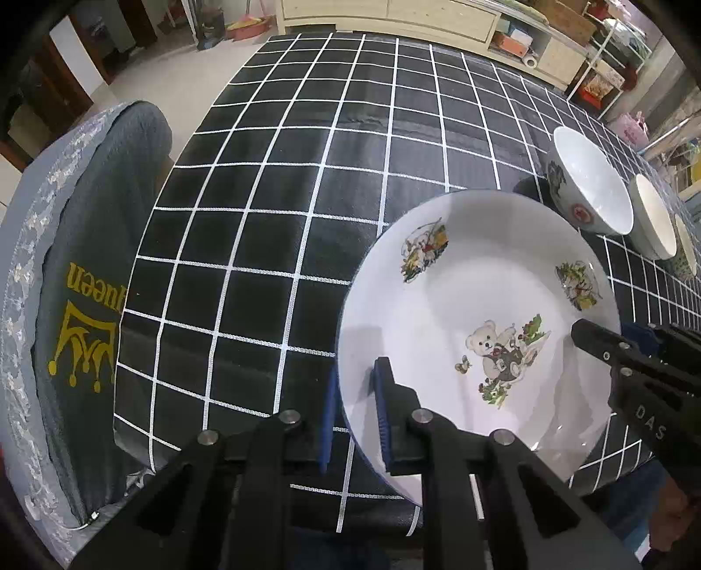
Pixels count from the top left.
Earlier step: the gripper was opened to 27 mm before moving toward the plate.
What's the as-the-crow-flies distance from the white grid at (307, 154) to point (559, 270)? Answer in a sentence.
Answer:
Point (559, 270) lies at a distance from the white grid at (307, 154) of about 21.2 cm.
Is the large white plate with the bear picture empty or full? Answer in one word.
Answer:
Empty
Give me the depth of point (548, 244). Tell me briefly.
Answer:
Point (548, 244) has a depth from the camera of 13.6 cm.
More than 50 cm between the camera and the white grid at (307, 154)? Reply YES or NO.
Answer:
NO
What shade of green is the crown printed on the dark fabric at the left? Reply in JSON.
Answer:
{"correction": "The crown is not green", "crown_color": "yellow"}
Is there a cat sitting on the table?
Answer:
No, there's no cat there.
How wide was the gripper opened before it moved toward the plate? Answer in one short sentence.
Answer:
The gripper was opened to 27 mm.
